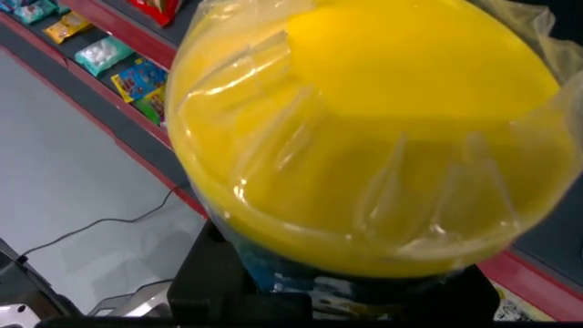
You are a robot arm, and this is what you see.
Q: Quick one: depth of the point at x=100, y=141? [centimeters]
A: About 145 centimeters.
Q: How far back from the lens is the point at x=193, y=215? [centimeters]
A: The depth is 129 centimeters.
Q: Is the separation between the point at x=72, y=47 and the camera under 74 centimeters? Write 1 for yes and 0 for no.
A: 0
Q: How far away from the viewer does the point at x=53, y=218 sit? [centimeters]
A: It's roughly 131 centimeters from the lens.
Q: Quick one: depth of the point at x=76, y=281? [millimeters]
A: Around 1204 millimeters.
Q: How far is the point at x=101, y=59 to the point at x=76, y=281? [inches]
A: 34 inches or so.
